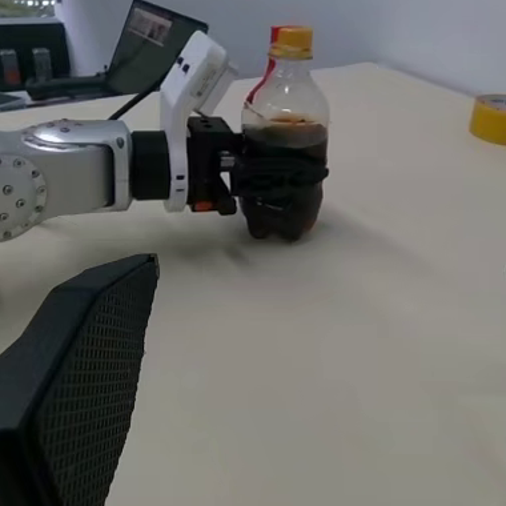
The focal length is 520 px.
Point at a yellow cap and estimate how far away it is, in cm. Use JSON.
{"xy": [294, 40], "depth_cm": 34.7}
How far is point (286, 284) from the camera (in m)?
0.368
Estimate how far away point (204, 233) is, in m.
0.416
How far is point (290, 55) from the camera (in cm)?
35.2
